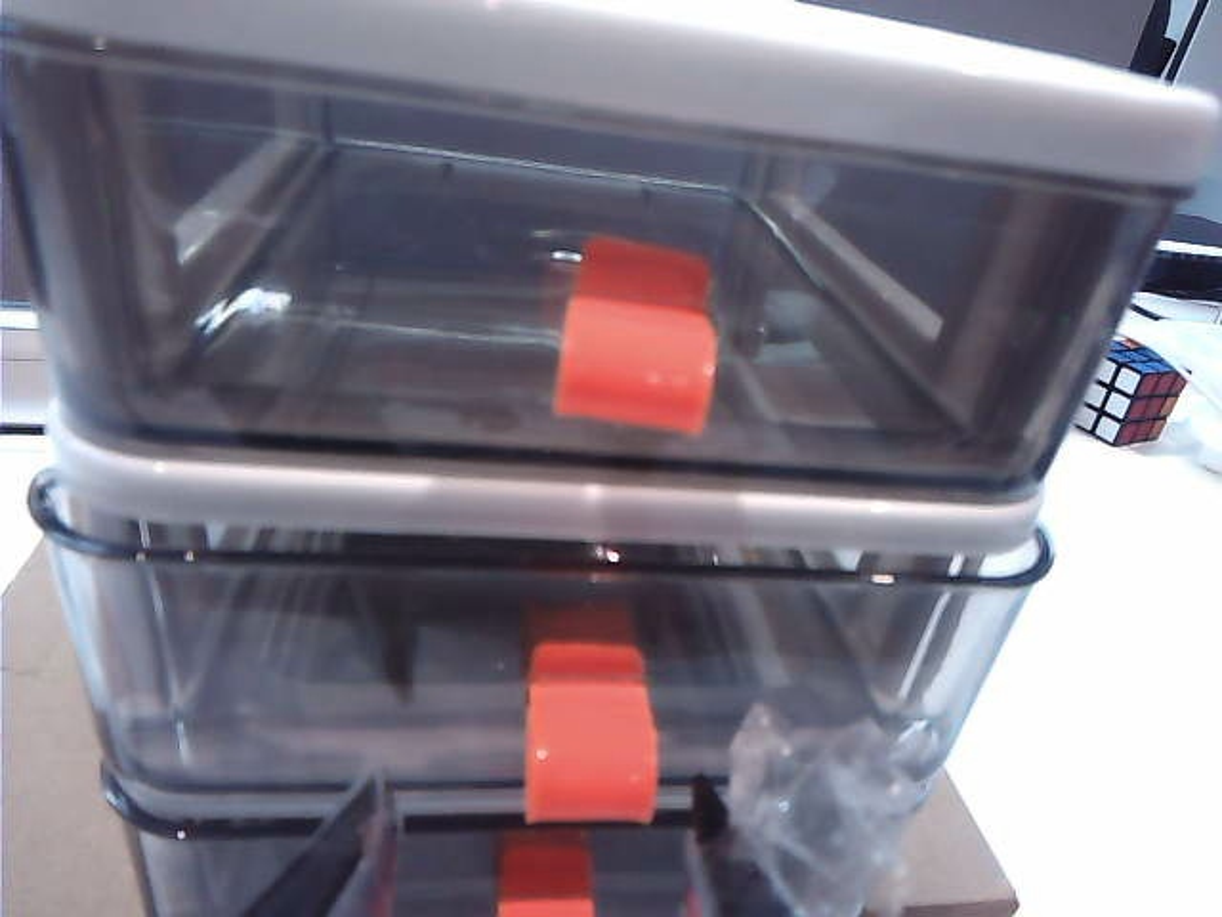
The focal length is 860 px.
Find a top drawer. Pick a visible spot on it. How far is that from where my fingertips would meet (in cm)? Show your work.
Where the fingertips would meet: pixel (542, 808), depth ≈ 9.5 cm
Top drawer: pixel (919, 291), depth ≈ 11.2 cm
Forward = object depth - fingertip depth = 11.2 - 9.5 = 1.7 cm
Right of the fingertips ≈ 4.7 cm
Down from the fingertips ≈ -6.0 cm
Distance = √(forward² + right² + down²) = √(1.7² + 4.7² + (-6.0)²) = 7.8 cm
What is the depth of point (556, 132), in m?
0.089
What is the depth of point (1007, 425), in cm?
11.9
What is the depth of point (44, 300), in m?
0.097
